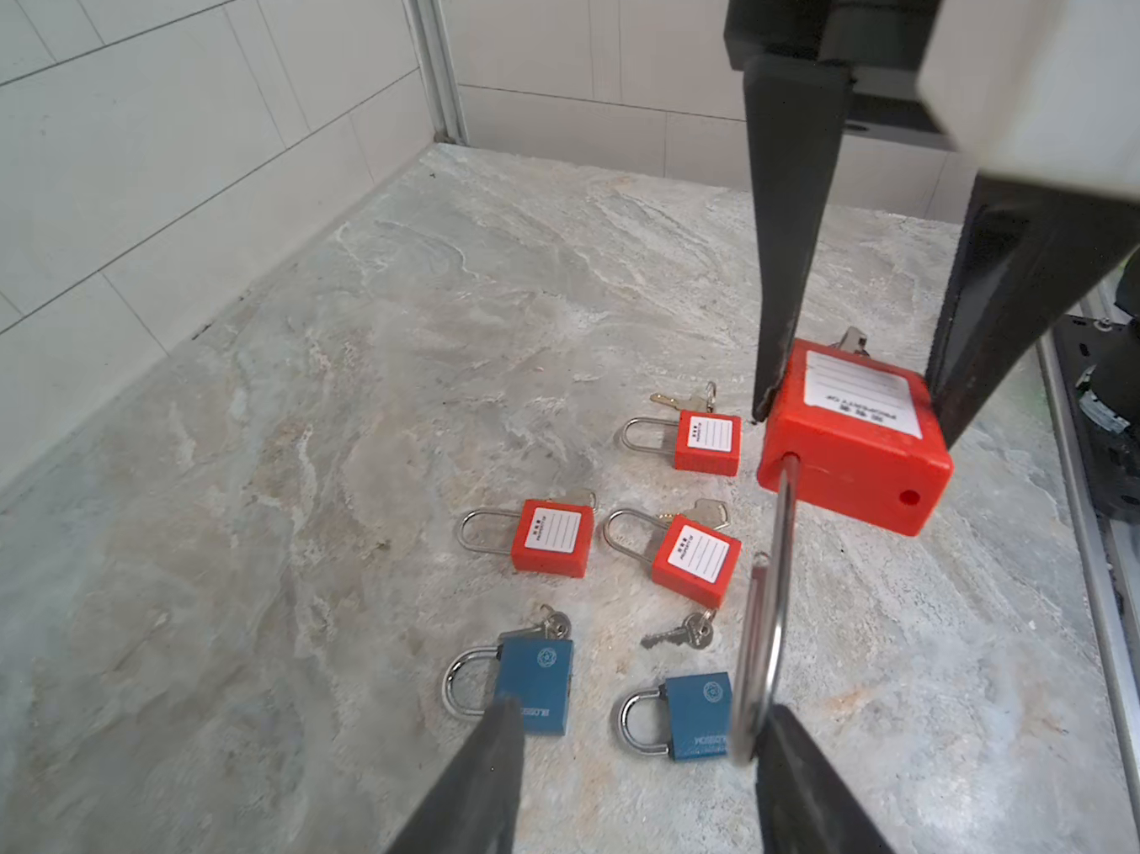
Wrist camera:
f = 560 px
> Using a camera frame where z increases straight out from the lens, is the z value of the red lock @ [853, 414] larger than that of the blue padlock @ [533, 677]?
No.
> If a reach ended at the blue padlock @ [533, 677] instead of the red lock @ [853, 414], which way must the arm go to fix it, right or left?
Right.
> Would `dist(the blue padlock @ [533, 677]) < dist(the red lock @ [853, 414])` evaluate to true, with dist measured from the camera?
No.
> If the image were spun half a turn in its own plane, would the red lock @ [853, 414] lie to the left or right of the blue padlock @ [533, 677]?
Left.
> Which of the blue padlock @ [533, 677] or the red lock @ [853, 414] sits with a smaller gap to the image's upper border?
The red lock.
